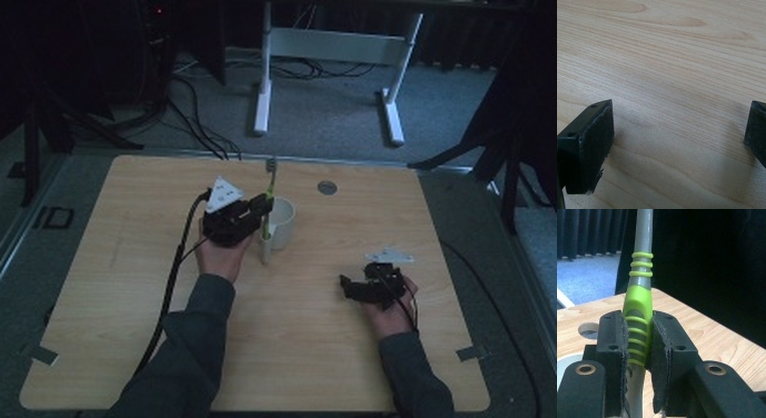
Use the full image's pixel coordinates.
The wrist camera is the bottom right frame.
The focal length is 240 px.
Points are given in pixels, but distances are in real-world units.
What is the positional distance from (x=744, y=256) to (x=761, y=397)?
3.392ft

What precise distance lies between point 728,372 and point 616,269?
2273 millimetres

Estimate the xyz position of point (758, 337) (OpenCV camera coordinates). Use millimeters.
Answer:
(464, 120, 1289)

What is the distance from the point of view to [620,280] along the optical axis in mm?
1563

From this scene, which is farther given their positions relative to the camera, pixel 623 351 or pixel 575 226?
pixel 575 226

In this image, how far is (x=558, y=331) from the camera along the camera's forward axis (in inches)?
14.62

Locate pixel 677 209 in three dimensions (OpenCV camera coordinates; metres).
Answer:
(0.082, -0.580, 1.414)

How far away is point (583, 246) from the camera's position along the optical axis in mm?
2265

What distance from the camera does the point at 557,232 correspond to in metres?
1.99

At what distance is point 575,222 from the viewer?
80.57 inches

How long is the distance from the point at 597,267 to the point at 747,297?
1.40 meters

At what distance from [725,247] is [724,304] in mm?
286

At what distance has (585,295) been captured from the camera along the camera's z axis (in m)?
1.69

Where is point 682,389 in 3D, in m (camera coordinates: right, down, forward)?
(0.007, 0.025, 0.082)

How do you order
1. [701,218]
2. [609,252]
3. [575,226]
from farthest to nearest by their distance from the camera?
[609,252], [575,226], [701,218]

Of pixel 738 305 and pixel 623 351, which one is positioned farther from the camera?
pixel 738 305

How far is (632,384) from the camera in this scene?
3.89 inches

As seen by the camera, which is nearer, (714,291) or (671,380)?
(671,380)

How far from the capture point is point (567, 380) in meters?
0.06

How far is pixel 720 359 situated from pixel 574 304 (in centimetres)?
130.7

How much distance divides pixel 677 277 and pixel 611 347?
1.44m

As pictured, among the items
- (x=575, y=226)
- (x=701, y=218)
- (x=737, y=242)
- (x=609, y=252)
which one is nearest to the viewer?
(x=737, y=242)

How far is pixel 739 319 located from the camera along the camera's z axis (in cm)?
132.7
